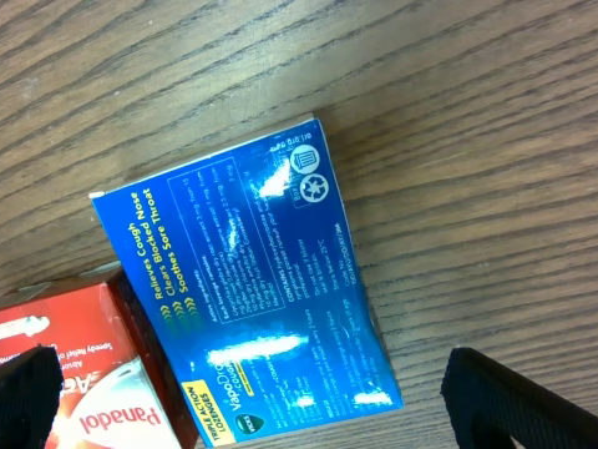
To face the red box near <82, 373> head-on, the arm should shift in its camera frame down.
Distance from the fingertips to the blue box near <251, 281>: 4.4 cm.
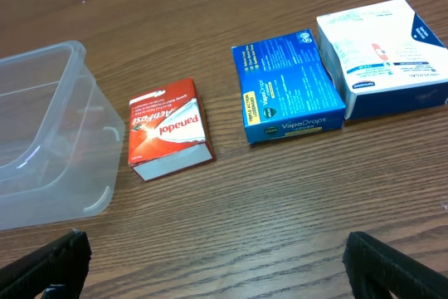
To face the white box near <390, 53> head-on, the arm should shift in its camera frame up.
Distance from the fingertips to the red Panadol box near <168, 128>: 16.0 cm.
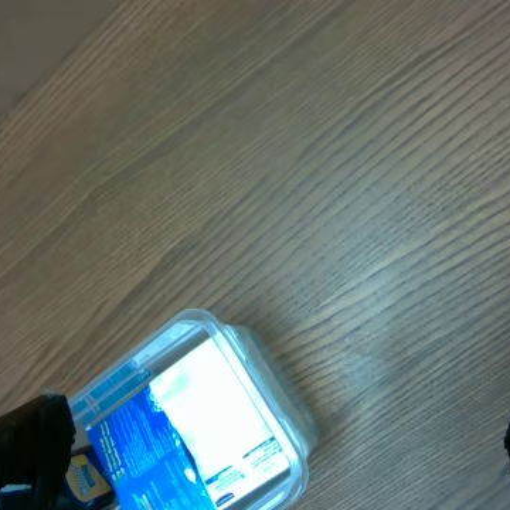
Distance from the fingertips to the white box near <214, 411>: 26.1 cm.
